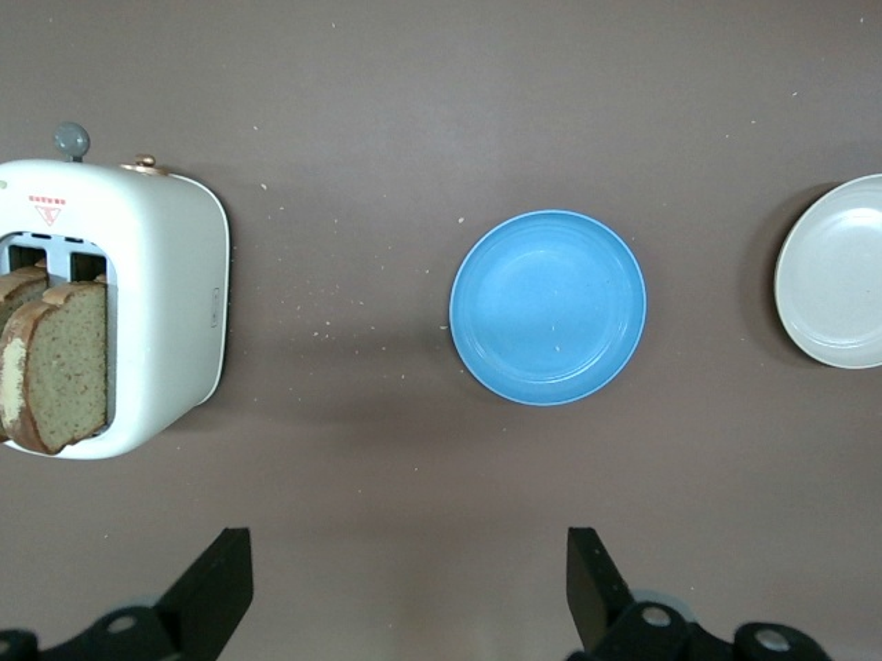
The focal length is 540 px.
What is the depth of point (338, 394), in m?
0.573
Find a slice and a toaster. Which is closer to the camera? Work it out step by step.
Slice: pixel (53, 343), depth ≈ 33.6 cm
Toaster: pixel (139, 223), depth ≈ 37.8 cm
Comparison: 33.6 < 37.8
Answer: slice
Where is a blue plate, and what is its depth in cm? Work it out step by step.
Position in the image: (549, 289)
Edges: (451, 307), (645, 307)
Size in pixels = 645 − 451 = 194 px
Physical size ≈ 19.9 cm
Distance from the camera = focal length × physical size / size in pixels = 540 × 19.9 / 194 = 55.4 cm
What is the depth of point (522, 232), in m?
0.533
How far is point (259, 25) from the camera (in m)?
0.494
